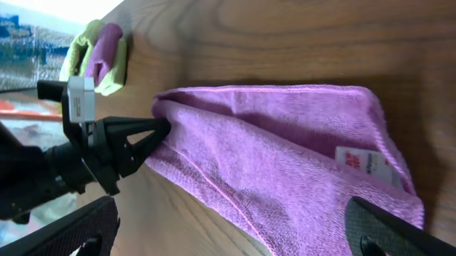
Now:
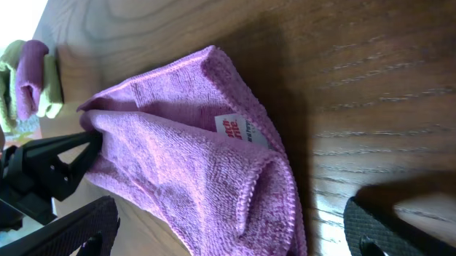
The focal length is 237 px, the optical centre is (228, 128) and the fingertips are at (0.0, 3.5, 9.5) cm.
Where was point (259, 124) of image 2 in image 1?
[402, 169]
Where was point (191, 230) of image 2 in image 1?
[282, 242]
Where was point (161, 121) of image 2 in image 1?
[270, 135]
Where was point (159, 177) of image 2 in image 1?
[242, 182]
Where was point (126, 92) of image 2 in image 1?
[220, 95]
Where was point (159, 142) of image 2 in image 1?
[266, 154]
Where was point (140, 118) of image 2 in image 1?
[242, 126]
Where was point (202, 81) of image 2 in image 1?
[322, 110]
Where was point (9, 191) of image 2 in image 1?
[94, 159]
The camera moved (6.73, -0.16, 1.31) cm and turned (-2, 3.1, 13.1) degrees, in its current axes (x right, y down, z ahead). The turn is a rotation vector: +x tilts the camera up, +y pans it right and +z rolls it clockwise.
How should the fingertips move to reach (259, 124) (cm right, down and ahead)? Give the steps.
Same point in image 1: (402, 169)
Lens distortion: small
Without the rotation = (402, 169) rotated by (2, -3.1, -13.1) degrees = (386, 122)
Shift in x = 386 - 259 = 127 px
Pixels from centre = 386 - 228 = 158 px
Depth = (focal length · move right - pixels from centre · move ahead) / shift = (237 · 6.73 - 158 · 1.31) / 127 = (1595.01 - 206.98) / 127 = 1388.03 / 127 = 10.9 cm
Right of the camera = (x - centre x) · depth / focal length = (259 - 228) · 10.9 / 237 = 1.4 cm
Down from the camera = (y - centre y) · depth / focal length = (124 - 128) · 10.9 / 237 = -0.2 cm
From the fingertips = (right, down, depth) - fingertips = (1.4, -0.2, 10.9) - (0.0, 3.5, 9.5) = (1.4, -3.7, 1.4) cm
Between the fingers? no
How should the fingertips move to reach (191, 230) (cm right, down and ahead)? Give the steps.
Same point in image 1: (282, 242)
Lens distortion: small
Without the rotation = (282, 242) rotated by (2, -3.1, -13.1) degrees = (291, 217)
Shift in x = 291 - 191 = 100 px
Pixels from centre = 291 - 228 = 63 px
Depth = (focal length · move right - pixels from centre · move ahead) / shift = (237 · 6.73 - 63 · 1.31) / 100 = (1595.01 - 82.53) / 100 = 1512.48 / 100 = 15.1 cm
Right of the camera = (x - centre x) · depth / focal length = (191 - 228) · 15.1 / 237 = -2.4 cm
Down from the camera = (y - centre y) · depth / focal length = (230 - 128) · 15.1 / 237 = 6.5 cm
From the fingertips = (right, down, depth) - fingertips = (-2.4, 6.5, 15.1) - (0.0, 3.5, 9.5) = (-2.4, 3.0, 5.6) cm
Between the fingers? no
